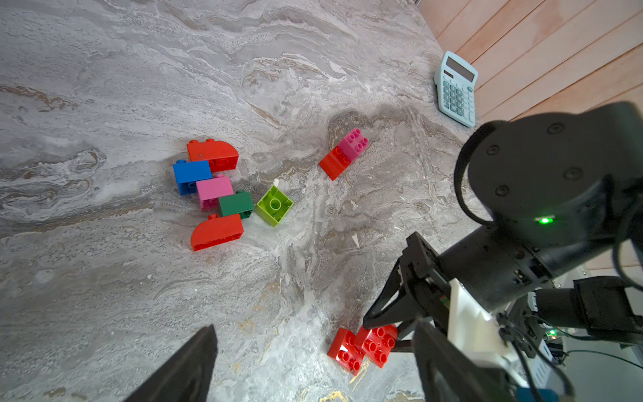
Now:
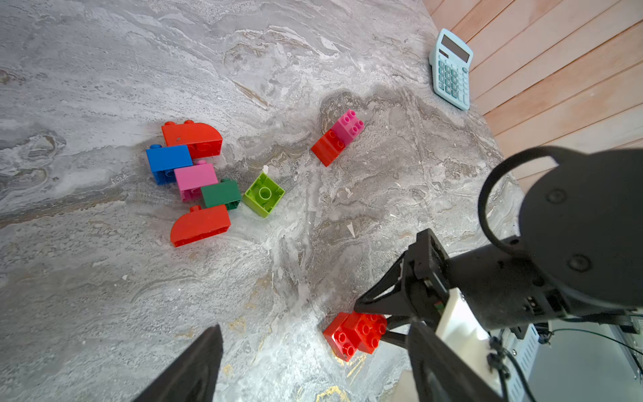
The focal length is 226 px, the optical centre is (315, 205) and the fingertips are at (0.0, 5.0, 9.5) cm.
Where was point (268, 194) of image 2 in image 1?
[278, 205]
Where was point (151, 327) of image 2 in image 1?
[170, 323]
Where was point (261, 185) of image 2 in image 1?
[272, 196]
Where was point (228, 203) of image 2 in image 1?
[242, 212]
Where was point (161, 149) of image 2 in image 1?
[185, 163]
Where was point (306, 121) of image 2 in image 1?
[315, 138]
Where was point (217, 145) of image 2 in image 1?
[234, 160]
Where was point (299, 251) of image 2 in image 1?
[306, 258]
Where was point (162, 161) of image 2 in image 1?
[186, 174]
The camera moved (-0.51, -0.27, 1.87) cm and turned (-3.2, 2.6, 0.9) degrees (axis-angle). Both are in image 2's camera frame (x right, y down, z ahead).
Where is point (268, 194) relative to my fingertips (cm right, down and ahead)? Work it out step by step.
Same point in image 1: (278, 205)
Lens distortion: small
Corrected for the turn = (278, 205) rotated by (3.2, -2.6, -0.9) degrees = (267, 193)
Parallax in x = 267 - 268 = -1 px, too small to triangulate
Estimated depth ≈ 23.9 cm
Right of the camera = (x - centre x) × depth / focal length = (268 - 315) × 23.9 / 226 = -5.0 cm
Down from the camera = (y - centre y) × depth / focal length = (194 - 205) × 23.9 / 226 = -1.2 cm
From the fingertips = (right, down, depth) - fingertips = (-5.0, -1.2, 23.9) - (0.0, 5.0, 9.5) = (-5.0, -6.2, 14.4) cm
Between the fingers? no
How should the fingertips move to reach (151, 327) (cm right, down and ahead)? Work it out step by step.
Same point in image 1: (170, 323)
Lens distortion: small
Corrected for the turn = (170, 323) rotated by (3.2, -2.6, -0.9) degrees = (161, 313)
Parallax in y = 313 - 327 = -14 px
Pixels from centre = 313 - 205 = 108 px
Depth = (focal length × move down - pixels from centre × move ahead) / parallax = (226 × (-0.27) - 108 × 1.87) / (-14) = (-61.02 - 201.96) / (-14) = -262.98 / (-14) = 18.8 cm
Right of the camera ≈ -13.7 cm
Down from the camera ≈ 9.5 cm
From the fingertips = (right, down, depth) - fingertips = (-13.7, 9.5, 18.8) - (0.0, 5.0, 9.5) = (-13.7, 4.5, 9.3) cm
Between the fingers? no
